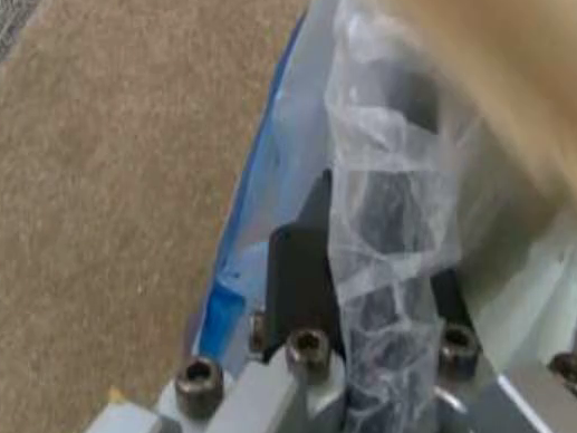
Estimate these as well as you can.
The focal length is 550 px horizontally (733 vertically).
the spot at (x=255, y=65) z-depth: 47 cm
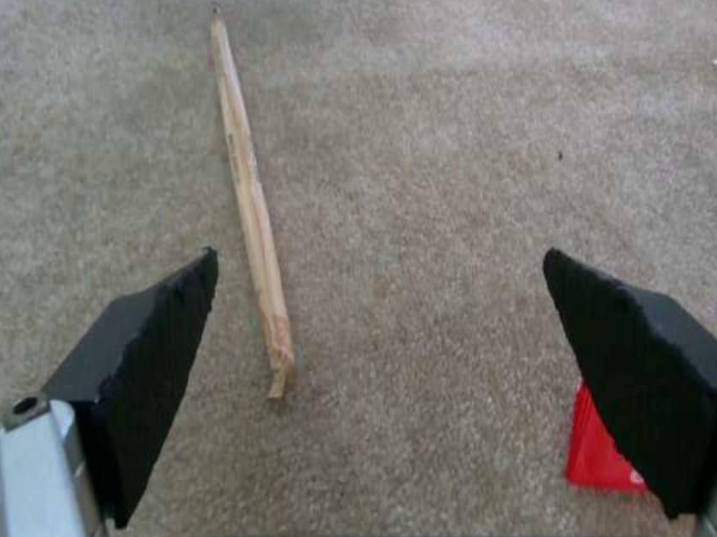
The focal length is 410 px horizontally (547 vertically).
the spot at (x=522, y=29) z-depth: 43 cm
